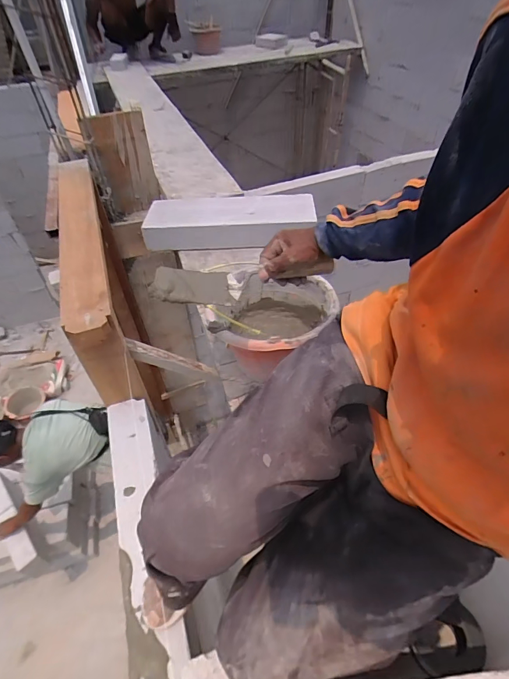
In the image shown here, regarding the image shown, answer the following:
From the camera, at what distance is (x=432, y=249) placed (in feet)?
0.930

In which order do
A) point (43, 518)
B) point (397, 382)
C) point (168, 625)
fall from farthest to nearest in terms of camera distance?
1. point (43, 518)
2. point (168, 625)
3. point (397, 382)

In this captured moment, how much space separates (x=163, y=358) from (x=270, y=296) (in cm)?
34.8

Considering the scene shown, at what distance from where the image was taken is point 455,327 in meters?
0.265

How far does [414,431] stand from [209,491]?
0.668ft

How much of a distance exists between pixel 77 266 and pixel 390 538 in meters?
0.900

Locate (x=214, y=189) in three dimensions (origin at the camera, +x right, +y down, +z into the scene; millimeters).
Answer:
(-173, -652, 1605)

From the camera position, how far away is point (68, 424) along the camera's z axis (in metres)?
1.806

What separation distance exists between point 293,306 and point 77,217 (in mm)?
715

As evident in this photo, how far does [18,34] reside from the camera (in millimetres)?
1143

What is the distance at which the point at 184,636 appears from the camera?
27.41 inches

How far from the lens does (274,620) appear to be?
1.411 feet

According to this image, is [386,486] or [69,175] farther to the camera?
[69,175]

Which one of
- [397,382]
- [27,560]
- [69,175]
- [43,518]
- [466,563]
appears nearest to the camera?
[397,382]

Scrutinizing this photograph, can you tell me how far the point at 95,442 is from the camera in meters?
1.776

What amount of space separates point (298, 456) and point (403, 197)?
1.146 ft

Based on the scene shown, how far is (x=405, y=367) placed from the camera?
1.273ft

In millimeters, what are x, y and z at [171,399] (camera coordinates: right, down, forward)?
(-604, 430, 2759)

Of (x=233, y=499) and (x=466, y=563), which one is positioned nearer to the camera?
(x=233, y=499)

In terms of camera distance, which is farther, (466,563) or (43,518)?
(43,518)

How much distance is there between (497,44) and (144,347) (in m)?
0.952

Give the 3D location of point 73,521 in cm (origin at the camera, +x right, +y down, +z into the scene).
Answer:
(-117.6, 117.8, 249.0)

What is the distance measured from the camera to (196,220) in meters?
1.353
